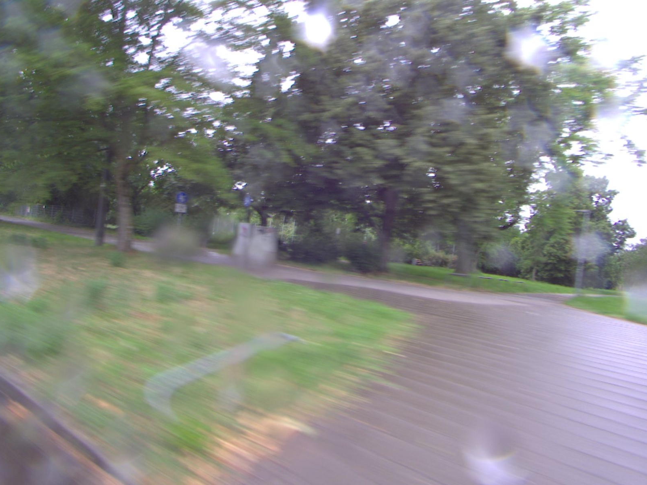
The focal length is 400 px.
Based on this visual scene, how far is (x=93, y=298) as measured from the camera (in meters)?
5.55

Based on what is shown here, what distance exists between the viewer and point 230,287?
8251mm

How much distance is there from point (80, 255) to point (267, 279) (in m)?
5.08

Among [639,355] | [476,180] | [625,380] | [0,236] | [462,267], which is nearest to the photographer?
[625,380]

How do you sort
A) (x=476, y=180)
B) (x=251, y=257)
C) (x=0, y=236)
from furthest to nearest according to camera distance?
(x=251, y=257) → (x=0, y=236) → (x=476, y=180)

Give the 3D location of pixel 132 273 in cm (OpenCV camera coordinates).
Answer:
(-419, 65, 854)

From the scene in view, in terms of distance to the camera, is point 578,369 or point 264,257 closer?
point 578,369

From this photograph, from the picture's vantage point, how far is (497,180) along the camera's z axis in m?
12.1

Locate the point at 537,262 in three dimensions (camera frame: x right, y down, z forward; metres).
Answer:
(24.01, 2.26, 46.06)

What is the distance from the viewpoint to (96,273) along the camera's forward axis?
26.9 feet

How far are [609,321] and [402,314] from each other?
6.72 metres

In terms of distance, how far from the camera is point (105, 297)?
545cm

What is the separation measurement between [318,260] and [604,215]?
52040 mm

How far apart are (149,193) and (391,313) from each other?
25.2 metres

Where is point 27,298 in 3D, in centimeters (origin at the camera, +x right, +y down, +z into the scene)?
(-461, 83, 598)

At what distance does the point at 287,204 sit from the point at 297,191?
328cm

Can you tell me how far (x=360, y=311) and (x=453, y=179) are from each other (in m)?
6.32

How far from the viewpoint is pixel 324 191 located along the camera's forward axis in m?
14.2

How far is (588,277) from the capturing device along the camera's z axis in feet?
181

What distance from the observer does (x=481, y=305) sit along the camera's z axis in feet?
35.0

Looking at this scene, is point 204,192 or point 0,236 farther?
point 204,192

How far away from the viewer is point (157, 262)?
403 inches

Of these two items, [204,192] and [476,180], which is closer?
[476,180]
